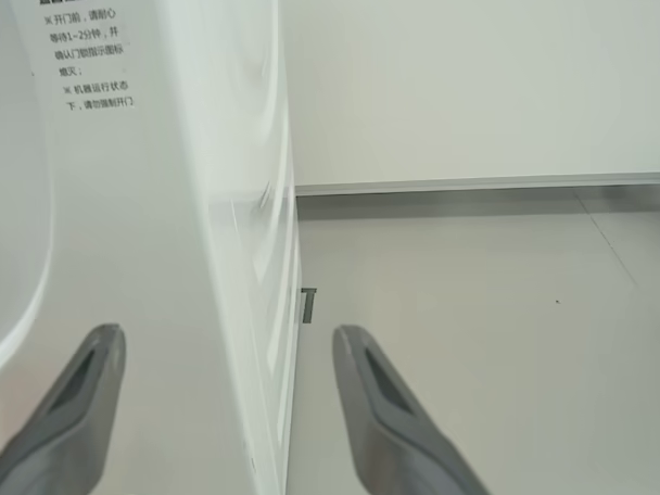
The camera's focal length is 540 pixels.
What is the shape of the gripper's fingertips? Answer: Narrow with rounded ends.
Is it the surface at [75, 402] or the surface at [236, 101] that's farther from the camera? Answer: The surface at [236, 101] sits farther back.
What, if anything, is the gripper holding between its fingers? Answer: The gripper is not holding anything between its fingers.
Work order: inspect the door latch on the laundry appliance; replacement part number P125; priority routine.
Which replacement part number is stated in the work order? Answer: The replacement part number stated is P125.
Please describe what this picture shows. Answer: The picture shows two grey gripper fingers in front of a white machine with printed Chinese text, which stands beside a plain, pale grey surface and a white panel.
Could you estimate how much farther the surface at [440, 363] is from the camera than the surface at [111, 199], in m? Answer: Just about 0.423 m.
